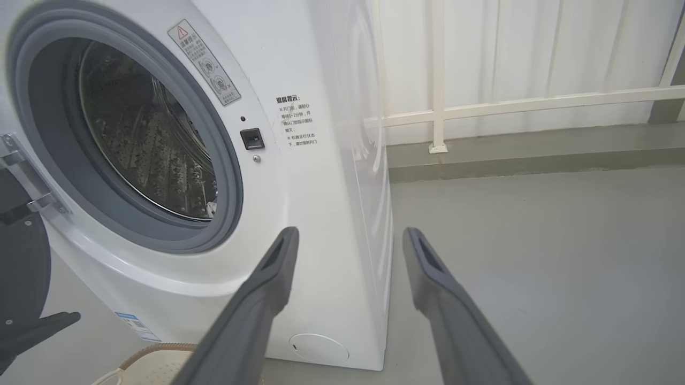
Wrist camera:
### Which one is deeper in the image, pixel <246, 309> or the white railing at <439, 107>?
The white railing at <439, 107> is farther.

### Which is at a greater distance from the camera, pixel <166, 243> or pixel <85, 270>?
Pixel <85, 270>, it's more distant.

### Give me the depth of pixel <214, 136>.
The depth is 27.2 centimeters.

